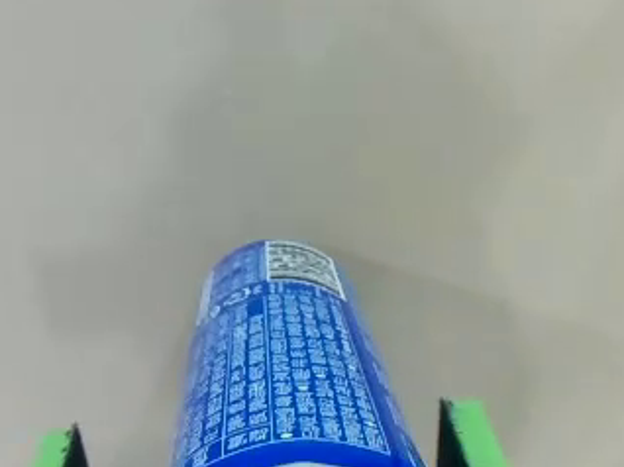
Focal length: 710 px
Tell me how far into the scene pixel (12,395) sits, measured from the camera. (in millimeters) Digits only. 237
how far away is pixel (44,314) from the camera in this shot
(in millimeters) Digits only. 231
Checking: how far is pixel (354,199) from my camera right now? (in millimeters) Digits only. 231
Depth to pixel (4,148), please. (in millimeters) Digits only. 216
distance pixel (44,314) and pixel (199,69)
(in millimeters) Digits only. 99
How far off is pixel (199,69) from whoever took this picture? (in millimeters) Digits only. 216
